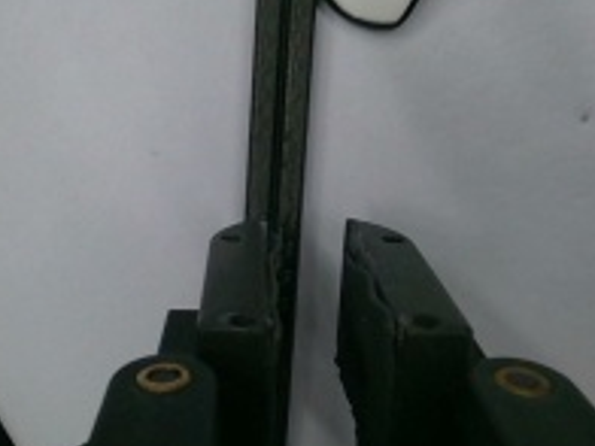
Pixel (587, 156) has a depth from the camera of 4.6 in.
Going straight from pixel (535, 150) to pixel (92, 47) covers 3.1 in.
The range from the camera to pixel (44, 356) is 4.5 in.
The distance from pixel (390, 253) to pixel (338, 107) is 1.5 in.
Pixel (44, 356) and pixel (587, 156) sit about 4.0 in from each other.
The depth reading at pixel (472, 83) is 4.6 in.
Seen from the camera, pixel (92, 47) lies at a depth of 4.5 in.
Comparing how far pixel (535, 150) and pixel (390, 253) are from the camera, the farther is pixel (535, 150).
